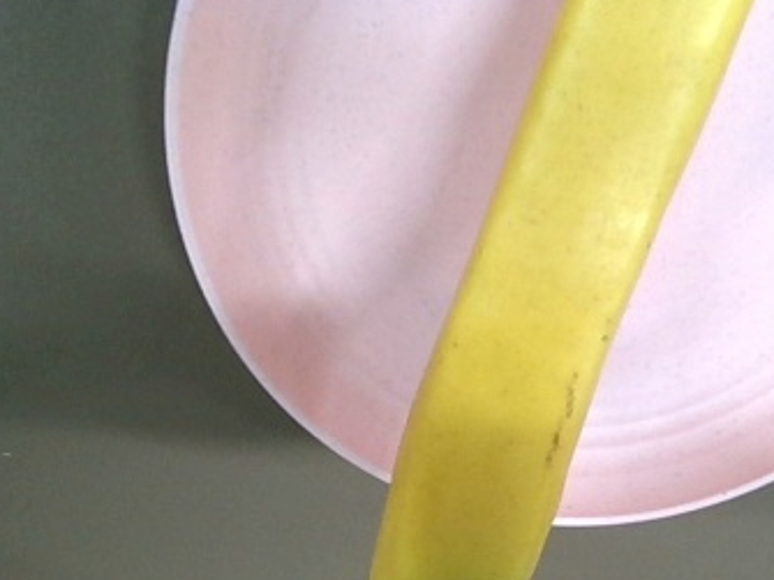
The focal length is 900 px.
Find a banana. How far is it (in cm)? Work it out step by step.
Location: (657, 8)
Opposite edges: (467, 273), (615, 326)
Size in pixels = √((615 - 467)² + (326 - 273)²) = 157 px
True size ≈ 2.6 cm
Depth = focal length · true size / size in pixels = 900 · 2.6 / 157 = 14.9 cm
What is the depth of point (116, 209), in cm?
22.5
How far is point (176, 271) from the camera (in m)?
0.234
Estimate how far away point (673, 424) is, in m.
0.251
